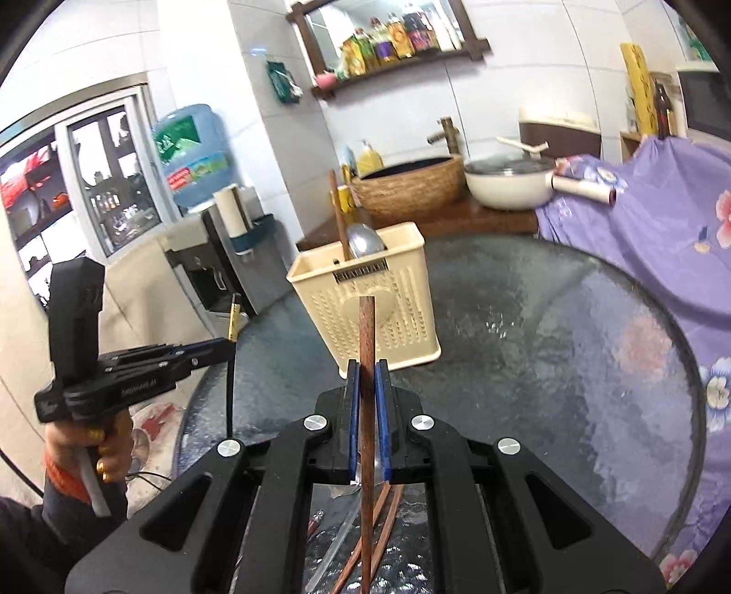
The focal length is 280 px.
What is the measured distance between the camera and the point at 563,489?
0.146 ft

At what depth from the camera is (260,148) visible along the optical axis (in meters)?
0.887

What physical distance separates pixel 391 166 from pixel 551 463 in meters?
1.098

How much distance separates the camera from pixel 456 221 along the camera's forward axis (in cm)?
72.6

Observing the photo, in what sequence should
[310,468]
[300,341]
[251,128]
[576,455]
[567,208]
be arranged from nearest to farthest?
[310,468], [576,455], [300,341], [567,208], [251,128]

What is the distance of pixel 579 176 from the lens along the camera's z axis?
0.514 metres

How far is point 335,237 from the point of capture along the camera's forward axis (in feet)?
3.000

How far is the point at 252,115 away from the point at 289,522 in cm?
111.4

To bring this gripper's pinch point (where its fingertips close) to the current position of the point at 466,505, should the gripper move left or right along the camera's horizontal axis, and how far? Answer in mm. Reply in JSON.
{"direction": "right", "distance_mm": 22}

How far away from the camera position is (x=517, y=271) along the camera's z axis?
448mm

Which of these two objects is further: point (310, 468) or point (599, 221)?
point (599, 221)

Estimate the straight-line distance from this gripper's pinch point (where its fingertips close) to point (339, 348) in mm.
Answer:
209

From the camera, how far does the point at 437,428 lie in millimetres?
78

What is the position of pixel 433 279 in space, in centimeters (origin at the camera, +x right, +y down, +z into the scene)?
(12.6, -2.8, 51.1)

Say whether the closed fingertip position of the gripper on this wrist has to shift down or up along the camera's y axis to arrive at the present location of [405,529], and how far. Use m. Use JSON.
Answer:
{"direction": "down", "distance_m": 0.163}

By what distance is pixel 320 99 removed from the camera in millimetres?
1069

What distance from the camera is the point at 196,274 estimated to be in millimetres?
1030

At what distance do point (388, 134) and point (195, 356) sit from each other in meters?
1.179

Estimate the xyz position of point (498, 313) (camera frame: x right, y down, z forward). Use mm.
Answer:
(193, 26, 377)

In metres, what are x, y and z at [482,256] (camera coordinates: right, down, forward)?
(0.237, -0.078, 0.532)

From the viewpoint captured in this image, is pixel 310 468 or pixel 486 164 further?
pixel 486 164

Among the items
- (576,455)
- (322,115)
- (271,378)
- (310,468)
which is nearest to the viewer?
(310,468)

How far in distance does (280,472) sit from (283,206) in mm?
1060

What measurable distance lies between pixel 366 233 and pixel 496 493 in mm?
296

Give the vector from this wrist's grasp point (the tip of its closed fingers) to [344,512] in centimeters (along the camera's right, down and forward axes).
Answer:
(-2.1, 16.4, 7.2)

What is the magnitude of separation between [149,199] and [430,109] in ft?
4.154

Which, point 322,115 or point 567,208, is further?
point 322,115
